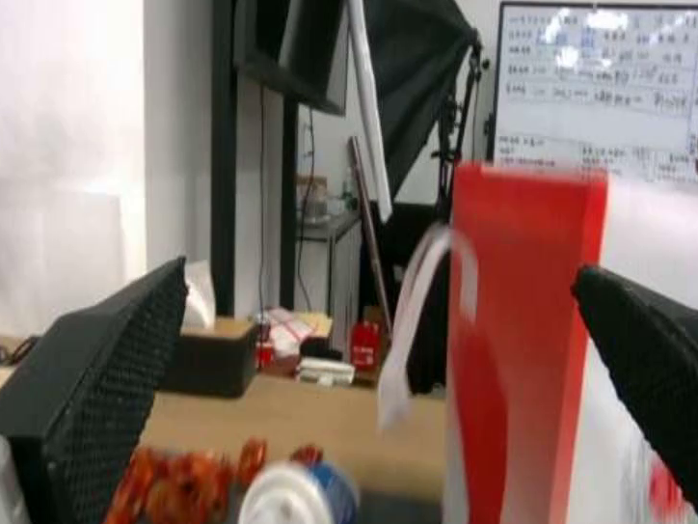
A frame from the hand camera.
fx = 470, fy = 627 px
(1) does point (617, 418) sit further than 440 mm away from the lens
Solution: No
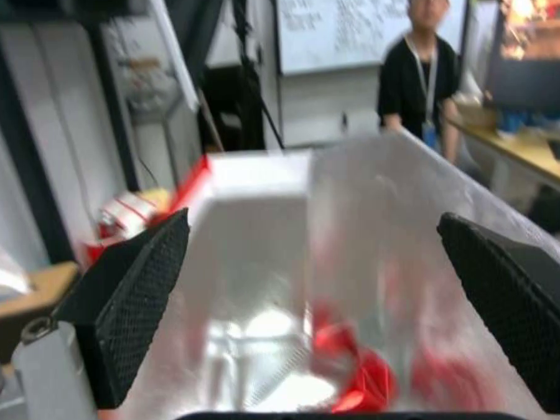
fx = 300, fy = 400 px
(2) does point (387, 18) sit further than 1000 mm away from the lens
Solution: Yes
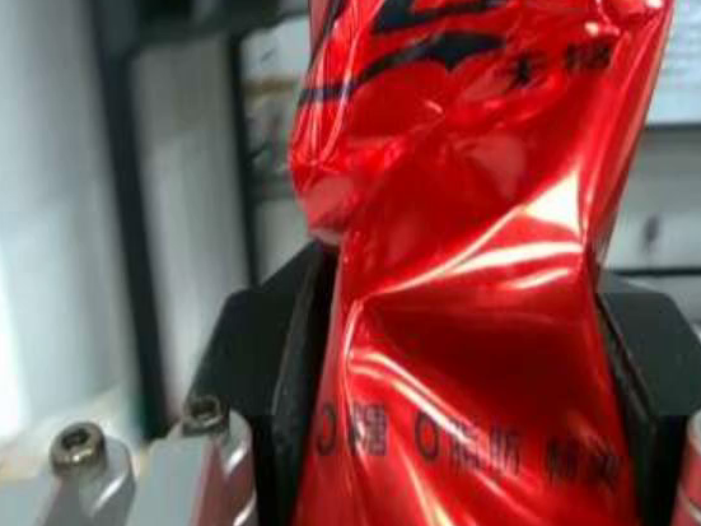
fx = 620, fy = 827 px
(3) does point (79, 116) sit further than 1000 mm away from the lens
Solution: No
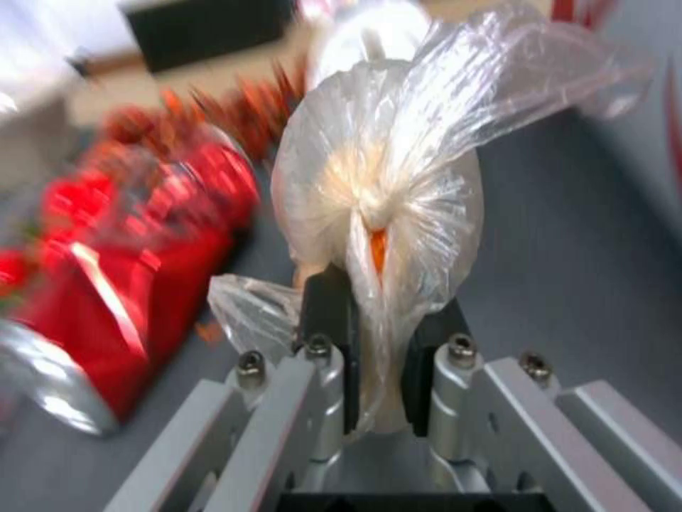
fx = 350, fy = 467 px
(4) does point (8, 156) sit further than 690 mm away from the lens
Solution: No
